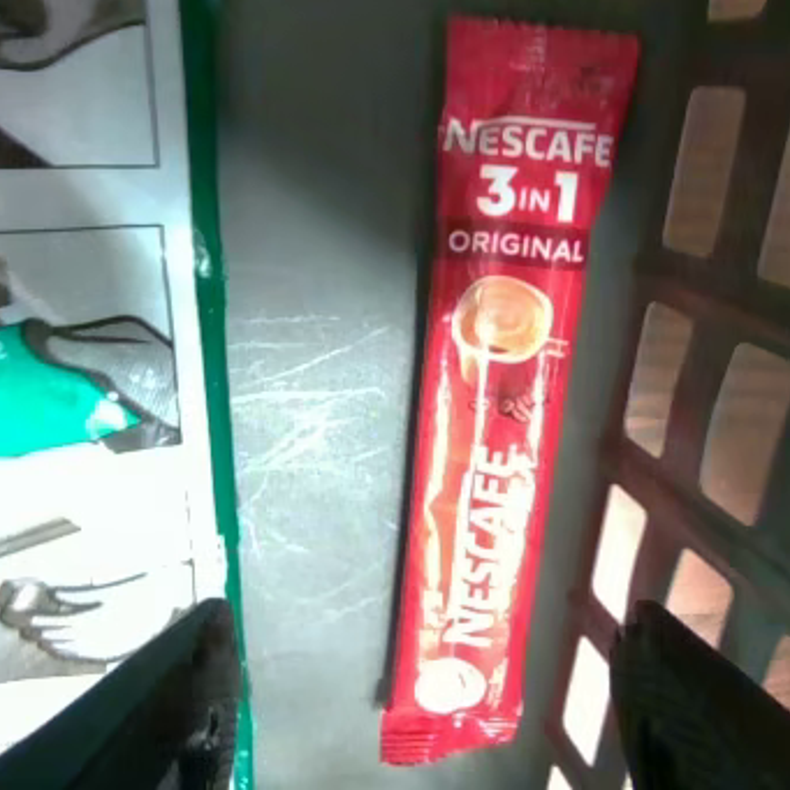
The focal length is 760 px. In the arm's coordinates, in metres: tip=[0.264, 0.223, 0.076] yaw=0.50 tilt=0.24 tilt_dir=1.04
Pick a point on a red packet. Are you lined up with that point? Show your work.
Red packet: at (536, 79)
Where the gripper would land: (353, 441)
Offset right in the image: about 0.032 m
Offset up in the image: about 0.069 m
Image right, in the arm's axes = (cos(yaw), sin(yaw)) = (cos(0.50), sin(0.50)) = (0.878, 0.479)
Image up, in the arm's axes = (-sin(yaw), cos(yaw)) = (-0.479, 0.878)
Move = offset right * image right + offset up * image up = 0.032 * (0.878, 0.479) + 0.069 * (-0.479, 0.878) = (-0.005, 0.076) m
Goal = tip + move = (0.264, 0.223) + (-0.005, 0.076) = (0.259, 0.299) m
Distance to move = sqrt((-0.005)^2 + 0.076^2) = 0.076 m
Lined up (within 0.02 m)? 0.076 >= 0.02, so no
